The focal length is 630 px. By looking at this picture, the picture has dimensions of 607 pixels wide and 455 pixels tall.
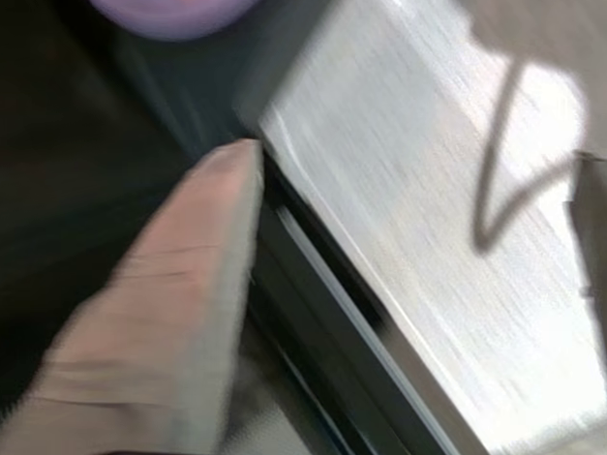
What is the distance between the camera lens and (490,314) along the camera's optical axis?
0.972 ft

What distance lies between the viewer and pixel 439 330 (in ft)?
1.05

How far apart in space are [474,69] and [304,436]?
0.660 feet

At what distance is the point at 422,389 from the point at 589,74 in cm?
19.0

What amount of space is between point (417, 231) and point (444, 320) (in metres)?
0.05

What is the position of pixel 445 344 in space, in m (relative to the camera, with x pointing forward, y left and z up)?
(0.320, -0.074, -0.060)

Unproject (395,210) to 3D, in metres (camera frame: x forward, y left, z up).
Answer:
(0.309, -0.046, 0.009)

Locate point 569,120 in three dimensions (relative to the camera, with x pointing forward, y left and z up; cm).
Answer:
(23.9, -10.7, 4.3)

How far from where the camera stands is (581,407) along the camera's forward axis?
28.4cm

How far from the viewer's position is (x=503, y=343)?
29.8 cm

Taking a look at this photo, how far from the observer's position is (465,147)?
10.75 inches

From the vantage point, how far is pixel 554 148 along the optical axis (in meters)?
0.25

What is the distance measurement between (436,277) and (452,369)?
5.3 centimetres

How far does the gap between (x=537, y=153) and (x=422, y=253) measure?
0.08 metres

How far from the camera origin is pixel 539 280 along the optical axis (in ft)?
0.90

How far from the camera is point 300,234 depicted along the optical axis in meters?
0.35

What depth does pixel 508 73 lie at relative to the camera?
24.8cm

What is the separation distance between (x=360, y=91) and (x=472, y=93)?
5.7cm
